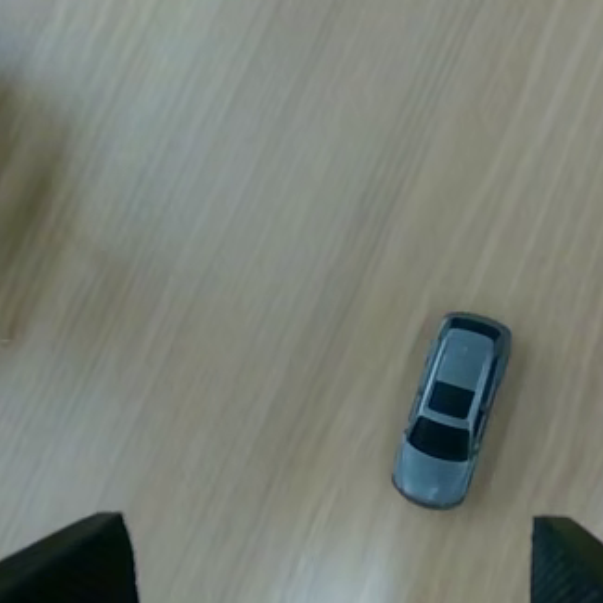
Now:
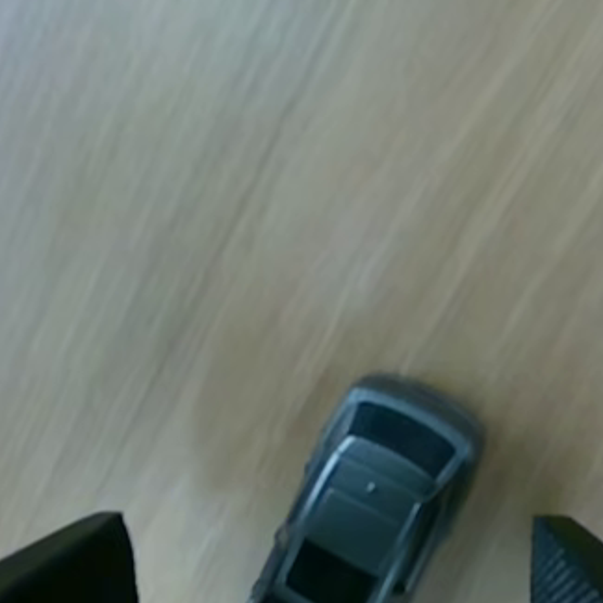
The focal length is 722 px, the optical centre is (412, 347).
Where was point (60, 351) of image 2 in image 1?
[275, 333]
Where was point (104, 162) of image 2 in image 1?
[300, 234]
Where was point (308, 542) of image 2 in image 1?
[437, 381]
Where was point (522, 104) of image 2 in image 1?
[503, 189]
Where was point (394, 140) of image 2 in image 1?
[446, 209]
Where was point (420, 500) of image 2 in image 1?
[489, 353]
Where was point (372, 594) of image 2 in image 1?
[473, 402]
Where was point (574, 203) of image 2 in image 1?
[533, 228]
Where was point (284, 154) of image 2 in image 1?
[393, 221]
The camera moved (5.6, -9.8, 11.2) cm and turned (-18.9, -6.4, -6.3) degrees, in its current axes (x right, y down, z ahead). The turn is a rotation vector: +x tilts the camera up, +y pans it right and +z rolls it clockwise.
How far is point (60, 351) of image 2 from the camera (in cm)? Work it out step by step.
Match in image 1: (275, 333)
Lens distortion: small
Corrected for the turn = (275, 333) rotated by (18.9, 6.4, 6.3) degrees = (368, 75)
Parallax in x = 368 − 60 = 308 px
Pixels from centre = 368 − 412 = -44 px
Depth = (focal length × move right − pixels from centre × move ahead) / parallax = (722 × 5.6 − (-44) × 11.2) / 308 = (4043.2 − (-492.8)) / 308 = 4536 / 308 = 14.7 cm
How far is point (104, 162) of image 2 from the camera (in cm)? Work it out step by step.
Match in image 1: (300, 234)
Lens distortion: small
Corrected for the turn = (300, 234) rotated by (18.9, 6.4, 6.3) degrees = (402, -39)
Parallax in x = 402 − 104 = 298 px
Pixels from centre = 402 − 412 = -10 px
Depth = (focal length × move right − pixels from centre × move ahead) / parallax = (722 × 5.6 − (-10) × 11.2) / 298 = (4043.2 − (-112)) / 298 = 4155.2 / 298 = 13.9 cm
